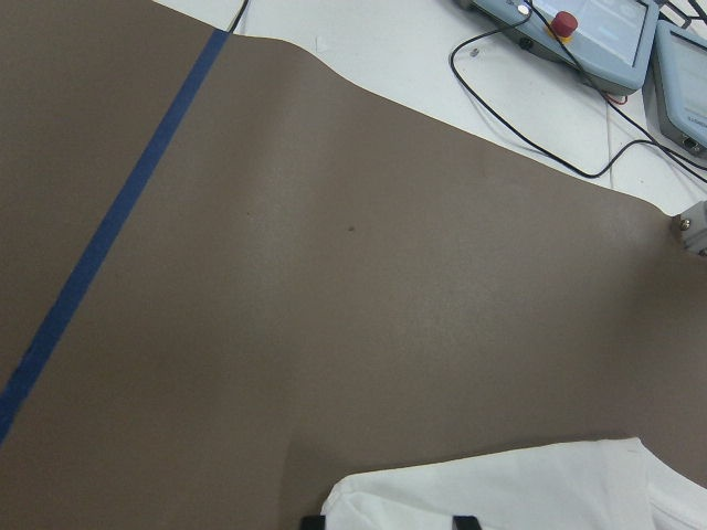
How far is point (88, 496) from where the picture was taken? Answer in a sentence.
Looking through the camera, point (88, 496) is about 20.8 cm away.
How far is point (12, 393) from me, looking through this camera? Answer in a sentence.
From the lens, point (12, 393) is about 21.5 cm away.
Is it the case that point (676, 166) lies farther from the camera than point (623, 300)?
yes
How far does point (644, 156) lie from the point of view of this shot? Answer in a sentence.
From the lens, point (644, 156) is about 61.5 cm away.
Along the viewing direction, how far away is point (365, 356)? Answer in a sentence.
Point (365, 356) sits 27.3 cm from the camera.
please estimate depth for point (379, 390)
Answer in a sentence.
In camera coordinates, point (379, 390) has a depth of 26.7 cm.
